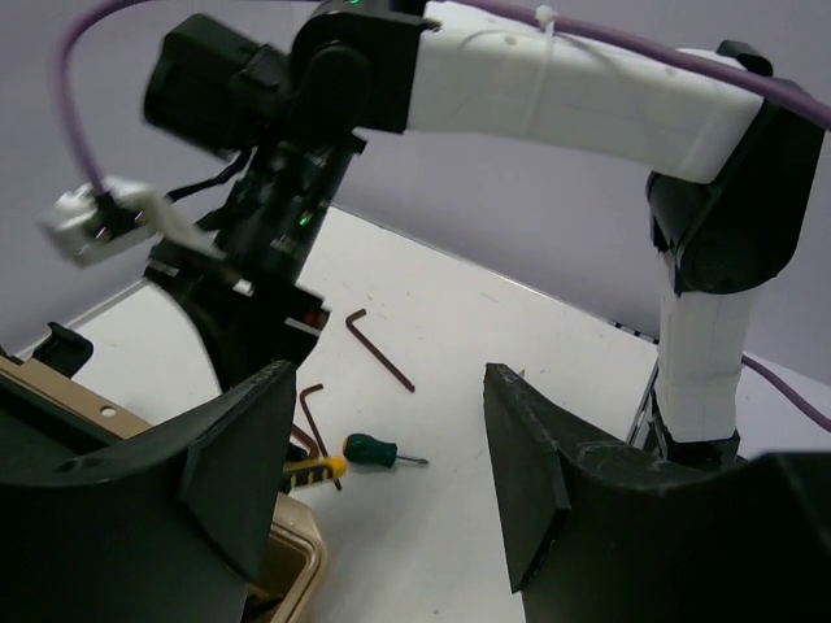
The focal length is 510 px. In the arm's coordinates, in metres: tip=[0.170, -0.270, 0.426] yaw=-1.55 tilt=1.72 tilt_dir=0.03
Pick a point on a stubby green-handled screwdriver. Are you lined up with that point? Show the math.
Stubby green-handled screwdriver: pixel (361, 448)
Where the gripper would land, going straight down: below the image
Offset right in the image: about -0.014 m
Offset up in the image: about 0.224 m
Image right, in the arm's axes = (cos(yaw), sin(yaw)) = (cos(-1.55), sin(-1.55)) = (0.021, -1.000)
Image up, in the arm's axes = (-sin(yaw), cos(yaw)) = (1.000, 0.021)
Move = offset right * image right + offset up * image up = -0.014 * (0.021, -1.000) + 0.224 * (1.000, 0.021) = (0.224, 0.019) m
Goal = tip + move = (0.170, -0.270) + (0.224, 0.019) = (0.394, -0.251) m
Length of the move = sqrt(0.224^2 + 0.019^2) = 0.225 m
Lined up (within 0.02 m)? 0.225 >= 0.02, so no
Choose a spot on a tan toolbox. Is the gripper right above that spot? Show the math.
Tan toolbox: pixel (295, 565)
Where the gripper would land, going straight down: below the image
Offset right in the image: about -0.053 m
Offset up in the image: about 0.051 m
Image right, in the arm's axes = (cos(yaw), sin(yaw)) = (cos(-1.55), sin(-1.55)) = (0.021, -1.000)
Image up, in the arm's axes = (-sin(yaw), cos(yaw)) = (1.000, 0.021)
Move = offset right * image right + offset up * image up = -0.053 * (0.021, -1.000) + 0.051 * (1.000, 0.021) = (0.050, 0.054) m
Goal = tip + move = (0.170, -0.270) + (0.050, 0.054) = (0.220, -0.216) m
Length of the move = sqrt(0.050^2 + 0.054^2) = 0.074 m
Lined up (within 0.02 m)? 0.074 >= 0.02, so no
